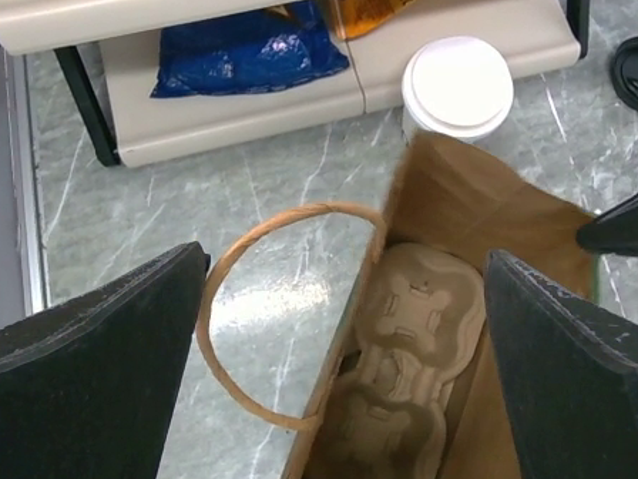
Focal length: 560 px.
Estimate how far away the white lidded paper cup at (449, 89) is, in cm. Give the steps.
Real size ≈ 8.8 cm
Endpoints: (402, 89), (513, 89)
Size in the image = 513 - 402 = 111 px
Distance from the camera = focal length * real size / size in the image = 560 * 8.8 / 111 = 44.4 cm
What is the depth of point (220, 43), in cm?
50.1
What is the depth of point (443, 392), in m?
0.45
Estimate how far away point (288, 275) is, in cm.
50.7
